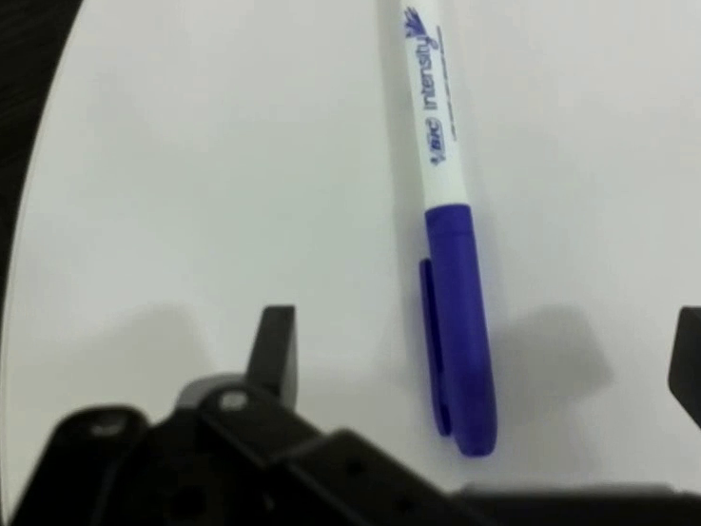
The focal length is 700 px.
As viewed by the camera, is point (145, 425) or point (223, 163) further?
point (223, 163)

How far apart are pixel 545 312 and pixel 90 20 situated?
0.532 ft

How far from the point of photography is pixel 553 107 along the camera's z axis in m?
0.20

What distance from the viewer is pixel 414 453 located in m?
0.19

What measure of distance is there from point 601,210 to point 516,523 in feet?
0.40

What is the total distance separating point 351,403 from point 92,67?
0.423 ft

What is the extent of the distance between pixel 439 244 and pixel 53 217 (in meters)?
0.12

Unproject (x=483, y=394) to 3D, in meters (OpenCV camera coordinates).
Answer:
(0.034, 0.033, 0.178)

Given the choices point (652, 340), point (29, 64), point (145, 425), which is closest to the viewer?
point (145, 425)

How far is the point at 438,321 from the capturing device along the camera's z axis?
0.18 m

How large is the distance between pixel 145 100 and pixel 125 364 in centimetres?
7.9

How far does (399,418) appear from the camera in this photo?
190 mm

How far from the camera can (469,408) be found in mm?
177

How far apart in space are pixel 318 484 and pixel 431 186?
110 millimetres

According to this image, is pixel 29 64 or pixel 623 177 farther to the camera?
pixel 29 64

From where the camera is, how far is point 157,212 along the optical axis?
0.21 m

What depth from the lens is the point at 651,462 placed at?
18.0 centimetres

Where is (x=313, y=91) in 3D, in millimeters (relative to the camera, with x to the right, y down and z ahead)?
(-11, -50, 204)

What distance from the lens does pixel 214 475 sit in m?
0.11

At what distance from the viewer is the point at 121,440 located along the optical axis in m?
0.10

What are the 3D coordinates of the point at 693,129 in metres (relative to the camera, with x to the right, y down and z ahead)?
(0.093, -0.036, 0.188)

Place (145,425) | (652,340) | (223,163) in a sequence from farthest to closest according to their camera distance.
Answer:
(223,163) → (652,340) → (145,425)
